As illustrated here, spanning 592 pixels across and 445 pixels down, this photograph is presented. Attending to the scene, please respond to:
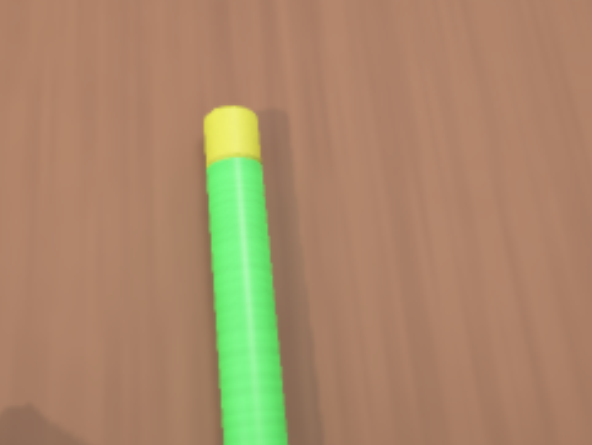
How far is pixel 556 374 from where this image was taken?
0.510 feet

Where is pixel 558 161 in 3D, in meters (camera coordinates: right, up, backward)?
(0.058, 0.014, -0.173)

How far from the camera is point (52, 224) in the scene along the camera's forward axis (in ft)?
0.512

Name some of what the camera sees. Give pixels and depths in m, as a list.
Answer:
- marker (251, 394): 0.137 m

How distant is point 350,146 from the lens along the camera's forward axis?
0.555 ft

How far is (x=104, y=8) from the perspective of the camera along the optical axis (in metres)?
0.176

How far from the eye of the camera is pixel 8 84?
16.6 centimetres

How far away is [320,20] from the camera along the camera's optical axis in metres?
0.180

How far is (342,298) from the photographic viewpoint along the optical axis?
6.17 inches

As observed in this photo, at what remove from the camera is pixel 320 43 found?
178 millimetres
